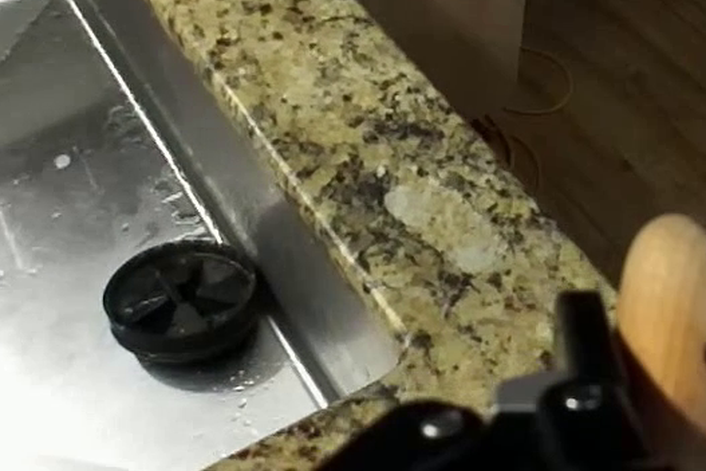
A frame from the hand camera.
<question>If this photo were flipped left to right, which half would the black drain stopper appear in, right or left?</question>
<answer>right</answer>
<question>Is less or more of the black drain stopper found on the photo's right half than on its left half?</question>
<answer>less</answer>
